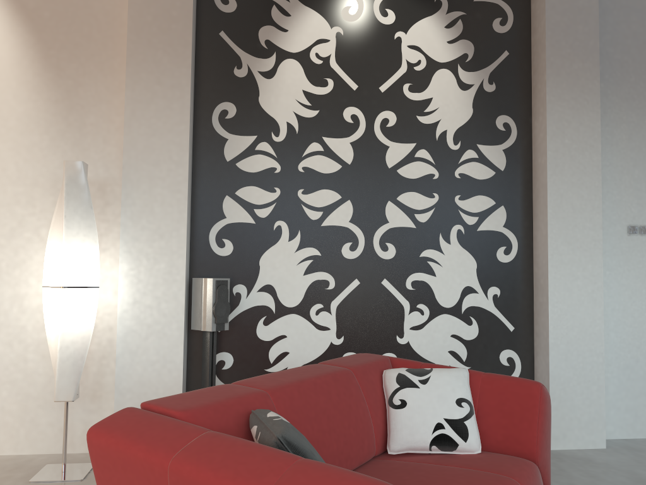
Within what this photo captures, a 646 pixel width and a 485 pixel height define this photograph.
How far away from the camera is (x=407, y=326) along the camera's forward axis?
3.85 m

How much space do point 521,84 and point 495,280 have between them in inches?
56.5

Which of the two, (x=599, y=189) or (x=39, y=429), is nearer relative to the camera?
(x=39, y=429)

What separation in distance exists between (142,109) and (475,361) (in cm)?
278

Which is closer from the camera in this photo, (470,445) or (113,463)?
(113,463)

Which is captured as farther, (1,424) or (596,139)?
(596,139)

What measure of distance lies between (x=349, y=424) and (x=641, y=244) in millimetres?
2982

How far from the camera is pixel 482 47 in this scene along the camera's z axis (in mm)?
4033

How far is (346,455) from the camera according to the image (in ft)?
7.17

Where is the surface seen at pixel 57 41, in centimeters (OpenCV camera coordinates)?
(-173, -131, 365)

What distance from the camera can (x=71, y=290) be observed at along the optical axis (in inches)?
123

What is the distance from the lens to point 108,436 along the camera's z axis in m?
1.54

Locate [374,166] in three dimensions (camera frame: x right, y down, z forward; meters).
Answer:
(0.36, -0.53, 3.88)

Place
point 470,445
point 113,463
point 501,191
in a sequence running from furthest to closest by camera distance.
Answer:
point 501,191 → point 470,445 → point 113,463

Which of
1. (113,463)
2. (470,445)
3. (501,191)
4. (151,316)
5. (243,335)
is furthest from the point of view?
(501,191)

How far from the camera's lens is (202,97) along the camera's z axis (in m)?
3.76

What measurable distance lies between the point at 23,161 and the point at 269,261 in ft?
5.56

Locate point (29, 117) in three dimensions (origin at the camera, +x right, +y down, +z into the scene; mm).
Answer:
(-1888, -807, 3604)

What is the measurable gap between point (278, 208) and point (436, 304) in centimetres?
128

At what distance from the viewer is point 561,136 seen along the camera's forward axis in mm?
3856

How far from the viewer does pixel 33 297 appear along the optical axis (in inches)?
140

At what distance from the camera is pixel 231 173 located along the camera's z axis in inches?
148

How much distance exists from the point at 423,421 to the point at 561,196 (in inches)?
85.1
